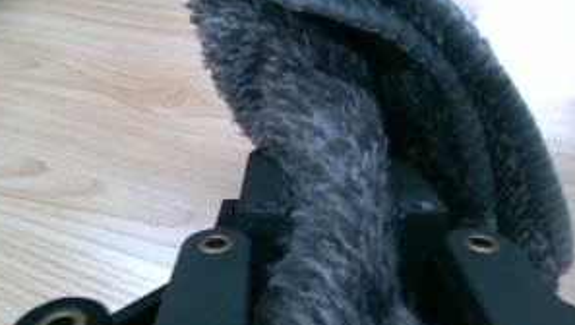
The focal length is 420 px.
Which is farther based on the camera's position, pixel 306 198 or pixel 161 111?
pixel 161 111

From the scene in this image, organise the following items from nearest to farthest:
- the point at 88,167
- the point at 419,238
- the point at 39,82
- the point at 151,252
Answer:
the point at 419,238 < the point at 151,252 < the point at 88,167 < the point at 39,82

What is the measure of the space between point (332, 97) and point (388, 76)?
14 mm

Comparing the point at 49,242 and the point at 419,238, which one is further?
the point at 49,242

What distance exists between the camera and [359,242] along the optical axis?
7.0 cm

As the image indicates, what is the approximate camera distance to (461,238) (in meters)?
0.073

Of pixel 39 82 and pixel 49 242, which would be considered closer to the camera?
pixel 49 242

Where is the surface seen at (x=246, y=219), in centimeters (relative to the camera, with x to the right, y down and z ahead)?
(-0.7, 1.0, 7.6)

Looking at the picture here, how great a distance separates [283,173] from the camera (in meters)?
0.087

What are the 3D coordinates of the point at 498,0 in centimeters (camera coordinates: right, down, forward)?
(11.4, -8.8, 22.4)

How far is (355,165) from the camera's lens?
3.07 inches

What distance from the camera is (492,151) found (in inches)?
3.38

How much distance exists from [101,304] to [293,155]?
0.043 m

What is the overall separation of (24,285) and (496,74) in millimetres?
172

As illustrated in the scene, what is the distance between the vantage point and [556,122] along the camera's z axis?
16.8 centimetres

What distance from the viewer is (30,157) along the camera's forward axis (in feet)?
0.667

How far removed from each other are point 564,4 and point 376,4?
193mm

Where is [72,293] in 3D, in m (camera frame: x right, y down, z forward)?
(-0.078, 0.048, 0.154)

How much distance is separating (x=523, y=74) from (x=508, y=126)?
12.7 cm

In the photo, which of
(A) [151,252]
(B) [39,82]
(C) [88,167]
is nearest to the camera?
(A) [151,252]

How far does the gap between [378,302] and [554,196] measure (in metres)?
0.047

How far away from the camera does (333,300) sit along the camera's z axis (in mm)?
64

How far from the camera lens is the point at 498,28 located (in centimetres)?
20.9
